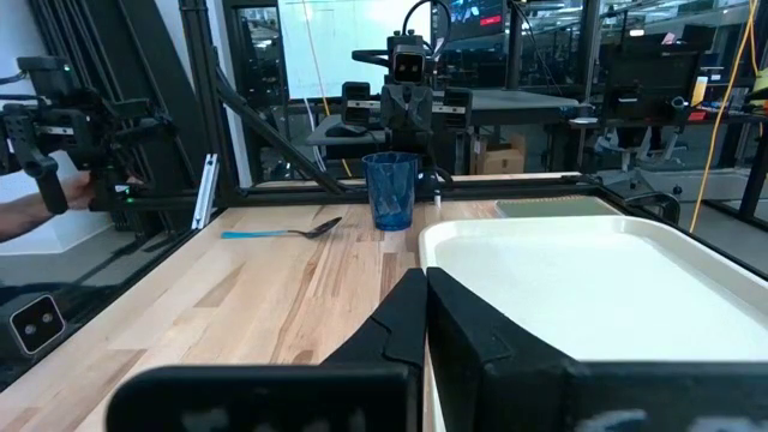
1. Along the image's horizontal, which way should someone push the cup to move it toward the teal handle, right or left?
left
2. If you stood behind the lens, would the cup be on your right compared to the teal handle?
yes
